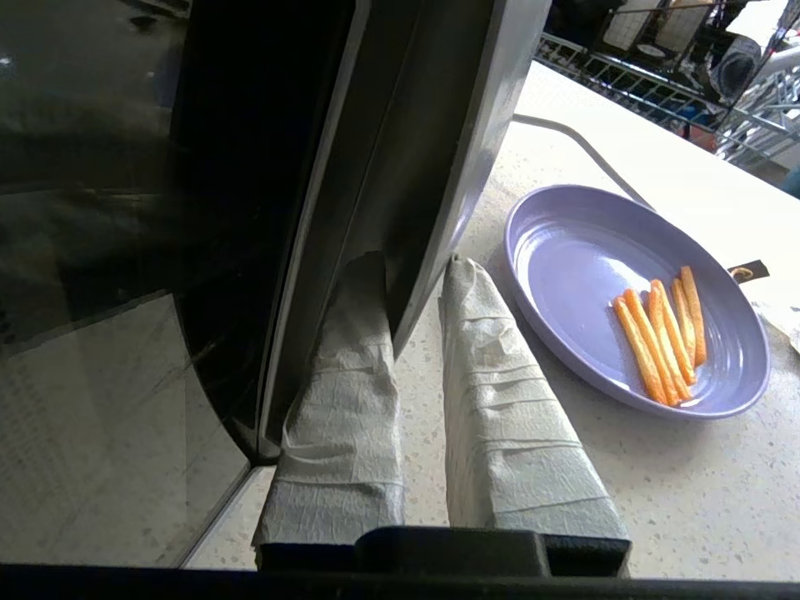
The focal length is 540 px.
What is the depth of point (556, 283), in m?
0.391
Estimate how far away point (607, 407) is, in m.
0.334
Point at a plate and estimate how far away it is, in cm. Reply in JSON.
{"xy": [592, 244], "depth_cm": 42.8}
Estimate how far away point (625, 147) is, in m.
0.555
